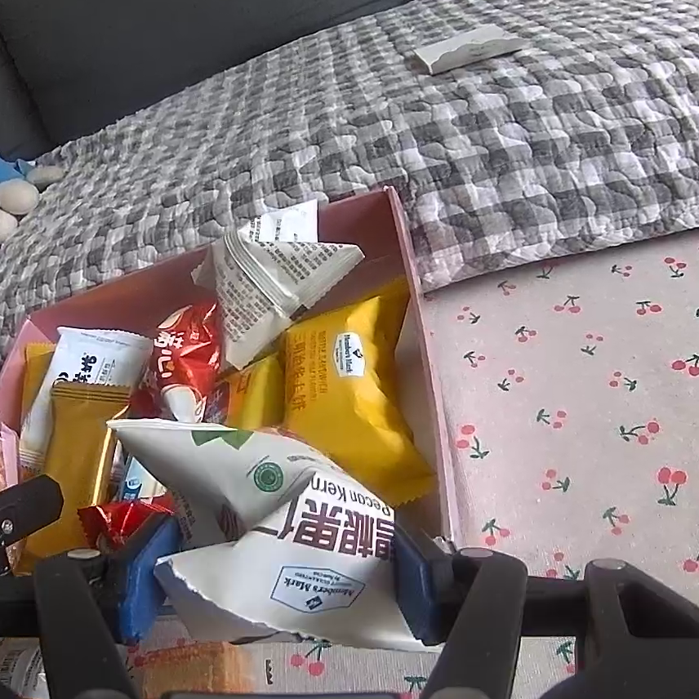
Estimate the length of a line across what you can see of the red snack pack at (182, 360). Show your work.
Physical size ≈ 3.2 cm
Opposite edges: (153, 350), (218, 373)
Size in pixels = √((218 − 153)² + (373 − 350)²) = 69 px
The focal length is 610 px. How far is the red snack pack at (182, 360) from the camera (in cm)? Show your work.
Depth = focal length × physical size ÷ size in pixels = 610 × 3.2 ÷ 69 = 28.3 cm
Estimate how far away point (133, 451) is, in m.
0.138
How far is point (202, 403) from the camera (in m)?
0.279
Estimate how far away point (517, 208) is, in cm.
30.6
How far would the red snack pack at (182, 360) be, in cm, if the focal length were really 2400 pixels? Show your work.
Depth = focal length × physical size ÷ size in pixels = 2400 × 3.2 ÷ 69 = 111.3 cm
